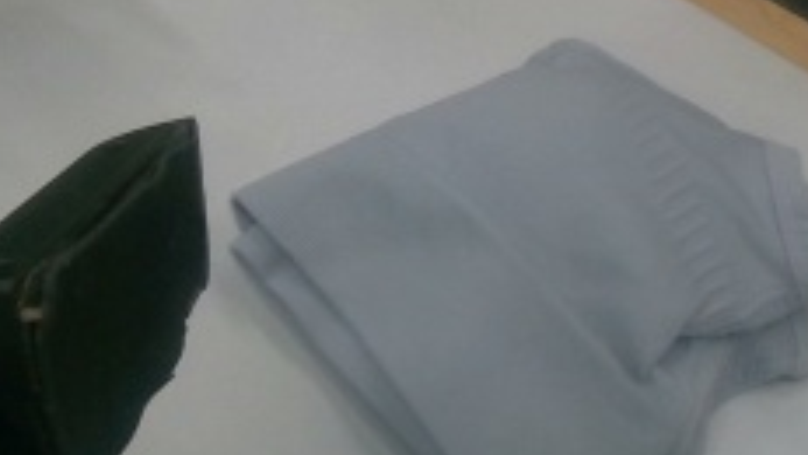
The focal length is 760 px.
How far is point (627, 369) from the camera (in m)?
0.21
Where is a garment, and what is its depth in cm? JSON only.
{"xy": [543, 257], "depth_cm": 23.1}
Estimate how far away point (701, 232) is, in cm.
24.0
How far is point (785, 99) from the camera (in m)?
0.40
